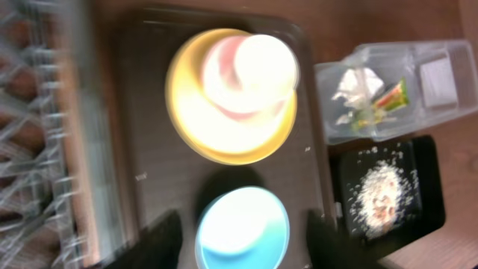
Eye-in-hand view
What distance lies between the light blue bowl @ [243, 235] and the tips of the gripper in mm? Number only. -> 263
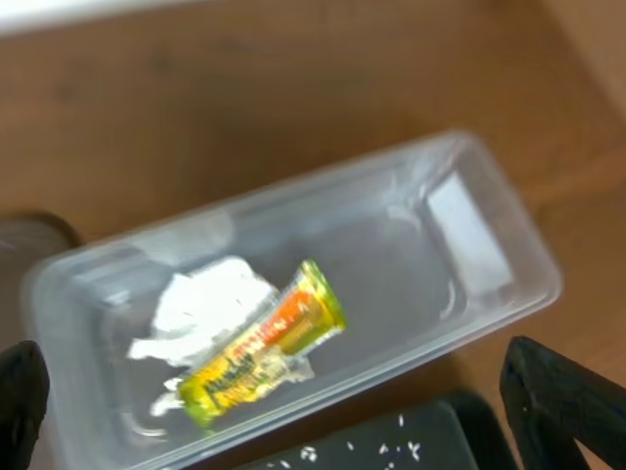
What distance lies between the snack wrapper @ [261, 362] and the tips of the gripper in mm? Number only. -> 242
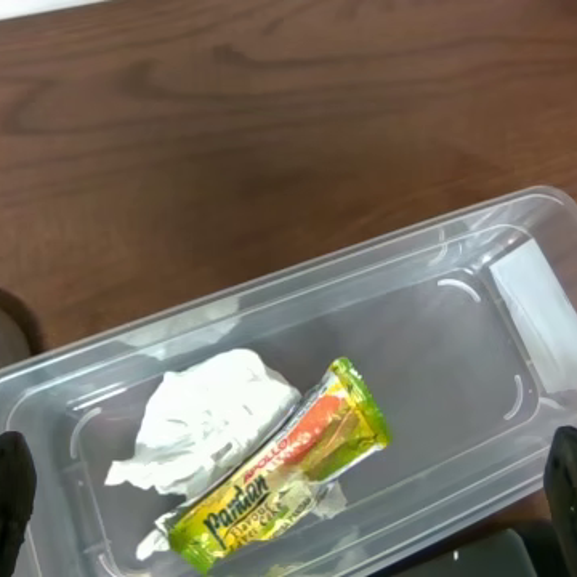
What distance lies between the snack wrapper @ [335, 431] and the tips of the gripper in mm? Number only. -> 194
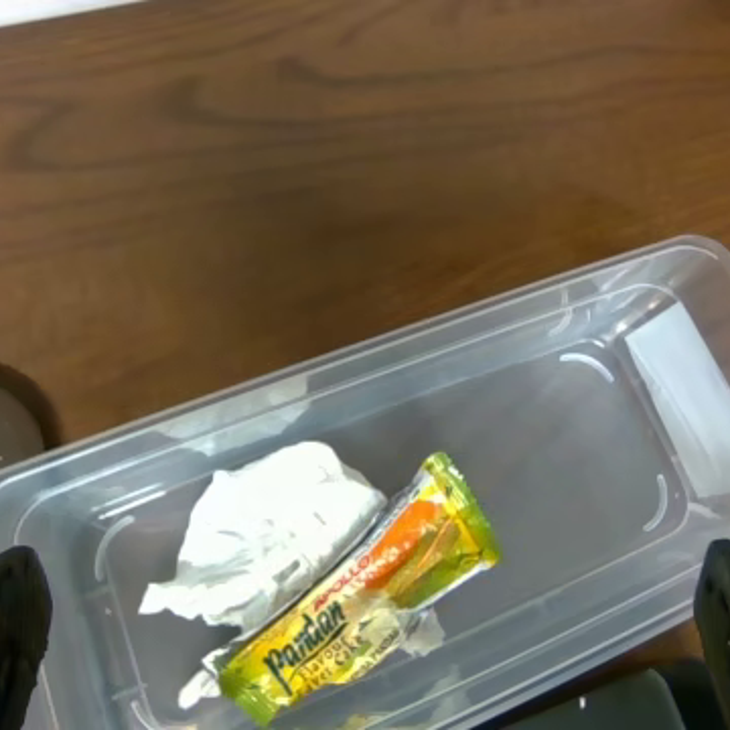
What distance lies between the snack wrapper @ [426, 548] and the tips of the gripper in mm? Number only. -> 194
